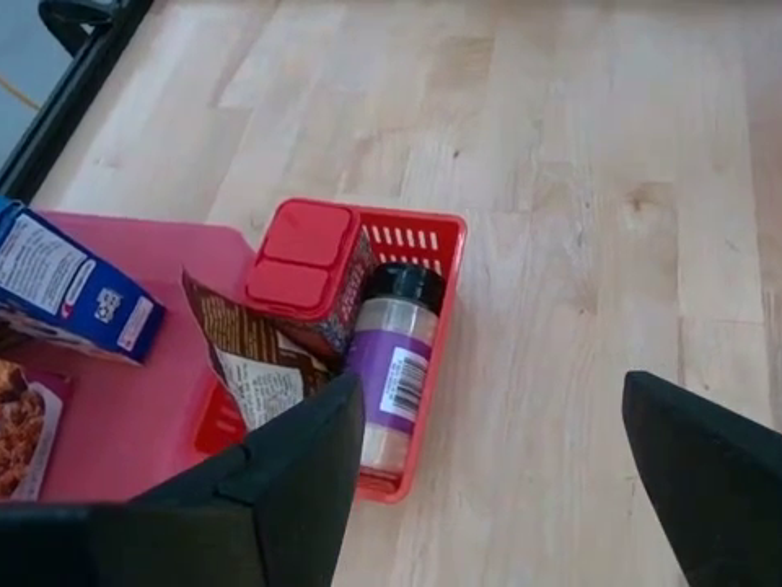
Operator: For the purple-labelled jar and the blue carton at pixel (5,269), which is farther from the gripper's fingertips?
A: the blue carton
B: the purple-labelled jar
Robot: A: the blue carton
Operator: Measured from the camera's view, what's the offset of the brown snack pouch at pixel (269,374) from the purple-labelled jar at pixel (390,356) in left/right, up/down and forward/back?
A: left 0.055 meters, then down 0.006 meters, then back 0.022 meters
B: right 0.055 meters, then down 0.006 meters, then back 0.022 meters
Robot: A: left 0.055 meters, then down 0.006 meters, then back 0.022 meters
